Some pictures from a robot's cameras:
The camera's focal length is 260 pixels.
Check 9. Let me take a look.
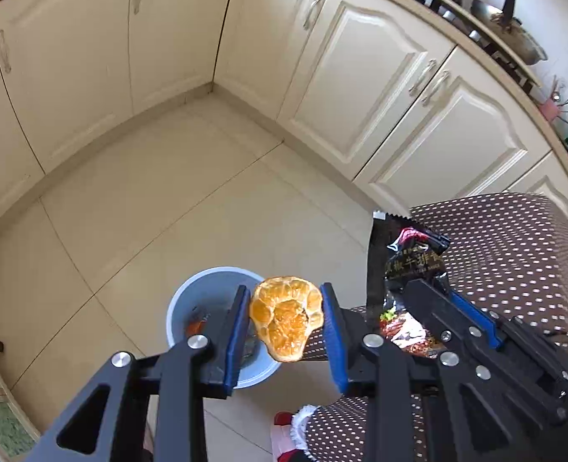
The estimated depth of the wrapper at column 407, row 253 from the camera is 12.8 centimeters.
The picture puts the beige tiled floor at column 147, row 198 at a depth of 80.6 centimeters.
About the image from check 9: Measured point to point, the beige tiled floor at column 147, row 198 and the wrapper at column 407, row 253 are 87.7 centimeters apart.
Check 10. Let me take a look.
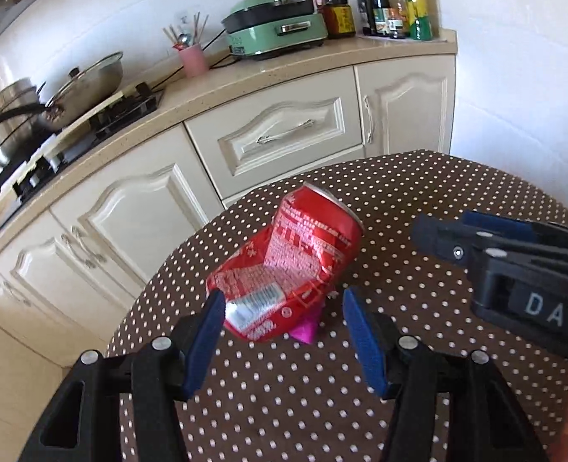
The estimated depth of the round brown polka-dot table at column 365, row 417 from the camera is 12.7 centimeters.
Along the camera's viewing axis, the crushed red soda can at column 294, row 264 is 15.3 centimeters out.
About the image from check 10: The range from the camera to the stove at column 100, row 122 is 61.9 centimeters.
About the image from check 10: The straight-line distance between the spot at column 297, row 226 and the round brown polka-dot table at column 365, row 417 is 13.0 centimeters.
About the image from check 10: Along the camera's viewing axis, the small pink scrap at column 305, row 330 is 16.5 centimeters out.
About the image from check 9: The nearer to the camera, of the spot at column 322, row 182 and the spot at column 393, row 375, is the spot at column 393, row 375.
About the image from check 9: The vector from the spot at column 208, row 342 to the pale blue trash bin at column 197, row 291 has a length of 49.1 centimeters.
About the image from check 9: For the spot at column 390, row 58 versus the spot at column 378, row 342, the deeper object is the spot at column 390, row 58.
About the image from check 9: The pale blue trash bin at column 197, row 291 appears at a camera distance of 53.3 centimeters.
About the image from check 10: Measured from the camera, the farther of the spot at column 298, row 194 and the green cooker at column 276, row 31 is the green cooker at column 276, row 31.
